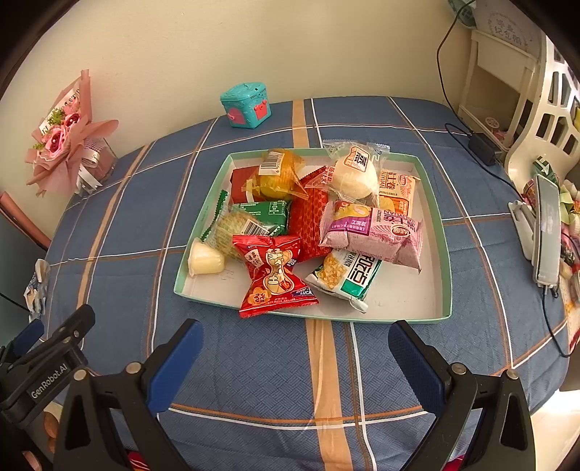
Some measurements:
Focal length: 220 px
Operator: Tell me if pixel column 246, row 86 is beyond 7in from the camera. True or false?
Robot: true
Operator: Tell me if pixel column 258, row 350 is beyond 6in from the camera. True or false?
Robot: true
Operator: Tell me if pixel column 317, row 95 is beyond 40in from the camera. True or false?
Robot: false
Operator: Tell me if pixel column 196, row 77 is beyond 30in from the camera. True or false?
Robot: false
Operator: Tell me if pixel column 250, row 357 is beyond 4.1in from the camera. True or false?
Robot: true
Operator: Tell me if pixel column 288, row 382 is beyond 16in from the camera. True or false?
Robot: false
